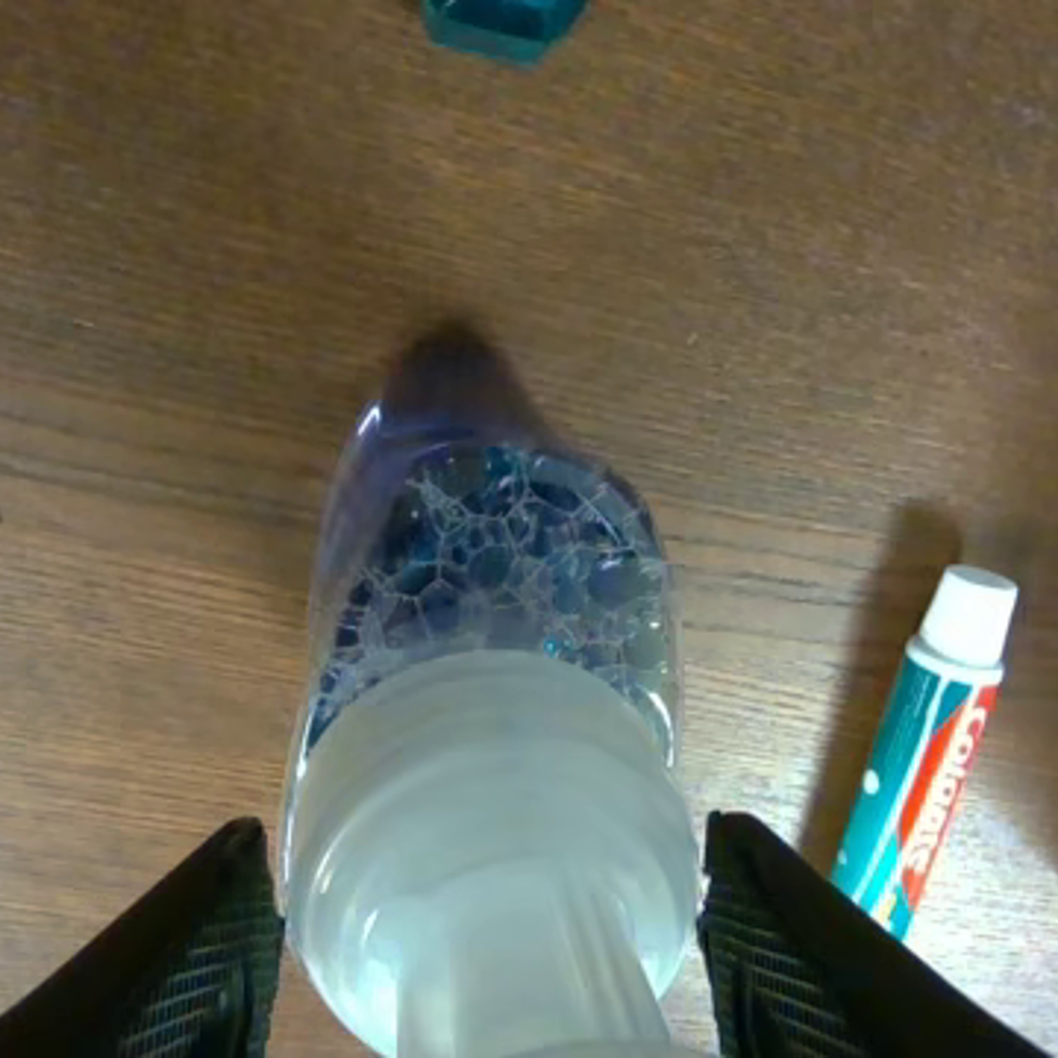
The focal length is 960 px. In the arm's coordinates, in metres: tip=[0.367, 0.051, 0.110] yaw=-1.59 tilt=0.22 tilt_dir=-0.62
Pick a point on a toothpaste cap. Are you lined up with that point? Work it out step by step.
Toothpaste cap: at (971, 612)
Spot straight below the gripper: (426, 535)
Error right in the image ~ 0.124 m
Error up in the image ~ -0.018 m
Image right, in the arm's axes = (cos(yaw), sin(yaw)) = (cos(-1.59), sin(-1.59)) = (-0.019, -1.000)
Image up, in the arm's axes = (-sin(yaw), cos(yaw)) = (1.000, -0.019)
Move = error right * image right + error up * image up = 0.124 * (-0.019, -1.000) + (-0.018) * (1.000, -0.019) = (-0.020, -0.124) m
Target = tip + move = (0.367, 0.051) + (-0.020, -0.124) = (0.347, -0.073) m
Length of the move = sqrt((-0.020)**2 + (-0.124)**2) = 0.126 m
Lined up (within 0.02 m)? 0.126 >= 0.02, so no
